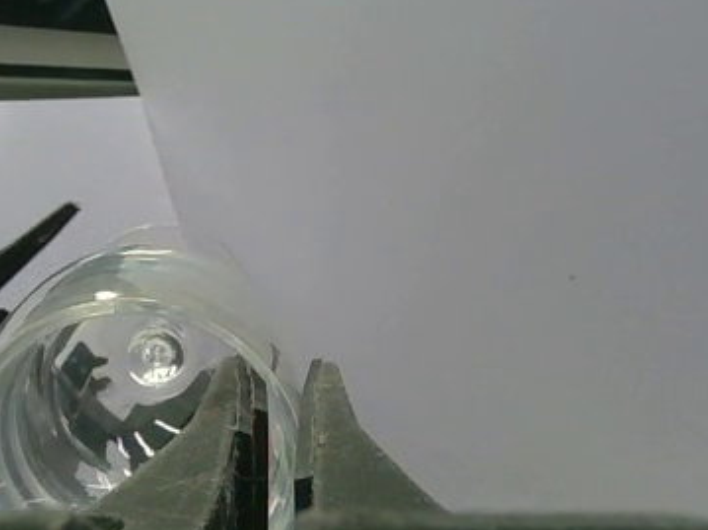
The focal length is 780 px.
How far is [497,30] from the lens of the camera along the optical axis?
742 millimetres

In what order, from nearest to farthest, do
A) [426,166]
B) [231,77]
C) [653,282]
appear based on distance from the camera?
1. [653,282]
2. [426,166]
3. [231,77]

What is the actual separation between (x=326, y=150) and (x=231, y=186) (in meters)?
0.183

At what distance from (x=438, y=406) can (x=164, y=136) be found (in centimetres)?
56.1

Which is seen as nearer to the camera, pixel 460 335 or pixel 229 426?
pixel 229 426

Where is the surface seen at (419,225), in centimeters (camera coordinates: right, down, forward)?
(7.0, -4.2, 84.7)

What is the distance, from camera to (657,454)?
720 mm

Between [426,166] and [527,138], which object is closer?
[527,138]

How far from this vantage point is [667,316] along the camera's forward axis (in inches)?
27.14

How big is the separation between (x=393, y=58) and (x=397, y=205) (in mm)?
158

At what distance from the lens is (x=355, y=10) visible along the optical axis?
846 mm

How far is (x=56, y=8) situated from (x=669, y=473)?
10.040 feet

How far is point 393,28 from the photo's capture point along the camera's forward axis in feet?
2.688

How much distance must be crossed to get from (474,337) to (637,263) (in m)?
0.197

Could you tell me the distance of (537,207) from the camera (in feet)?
2.461

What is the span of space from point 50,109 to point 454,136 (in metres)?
0.572

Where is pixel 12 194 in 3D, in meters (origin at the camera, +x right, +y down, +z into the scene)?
(-0.432, -0.090, 0.959)

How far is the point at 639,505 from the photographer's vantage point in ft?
2.430

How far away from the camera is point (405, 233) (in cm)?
86.2

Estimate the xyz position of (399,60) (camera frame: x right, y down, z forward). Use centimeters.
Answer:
(4.7, -21.6, 82.1)

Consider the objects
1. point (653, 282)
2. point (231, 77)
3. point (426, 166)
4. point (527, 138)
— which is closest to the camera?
point (653, 282)

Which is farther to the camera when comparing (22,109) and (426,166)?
(22,109)

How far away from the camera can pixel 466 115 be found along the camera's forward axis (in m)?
0.782
